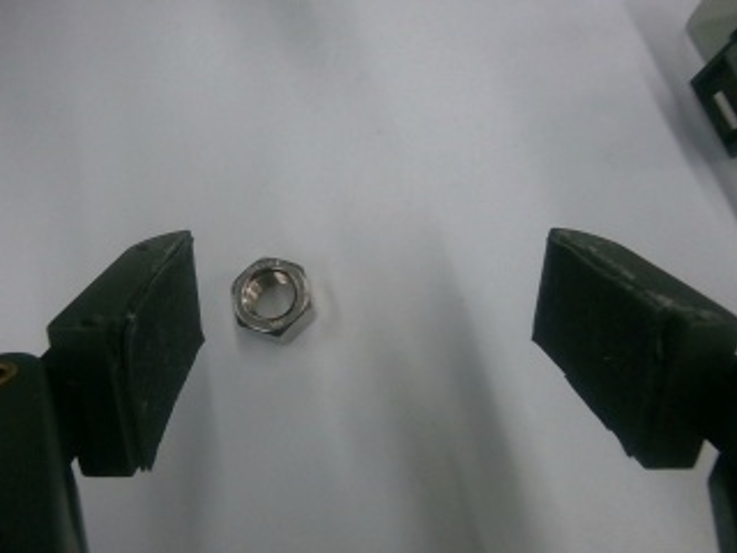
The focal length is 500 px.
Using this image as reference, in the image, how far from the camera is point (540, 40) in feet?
0.563

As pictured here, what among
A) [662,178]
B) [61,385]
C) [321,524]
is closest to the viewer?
[61,385]

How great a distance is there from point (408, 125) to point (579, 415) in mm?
98

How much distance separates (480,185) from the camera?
155 millimetres

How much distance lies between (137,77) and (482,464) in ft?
0.548

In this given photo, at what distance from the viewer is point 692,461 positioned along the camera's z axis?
0.077 m

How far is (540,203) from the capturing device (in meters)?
0.152

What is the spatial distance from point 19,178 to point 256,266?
95mm

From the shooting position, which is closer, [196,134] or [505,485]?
[505,485]

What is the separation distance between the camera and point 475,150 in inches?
6.24

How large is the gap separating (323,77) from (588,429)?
0.134 m

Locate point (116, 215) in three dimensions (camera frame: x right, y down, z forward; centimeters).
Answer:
(-8.0, -1.9, 15.4)

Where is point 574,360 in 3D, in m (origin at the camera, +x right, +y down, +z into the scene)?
(0.036, 0.015, 0.091)

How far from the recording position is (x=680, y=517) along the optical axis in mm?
125

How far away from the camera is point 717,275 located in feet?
0.474

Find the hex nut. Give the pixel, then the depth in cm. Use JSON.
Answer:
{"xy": [270, 298], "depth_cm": 14.3}

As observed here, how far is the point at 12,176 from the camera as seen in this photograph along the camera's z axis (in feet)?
0.523

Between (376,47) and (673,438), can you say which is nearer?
(673,438)
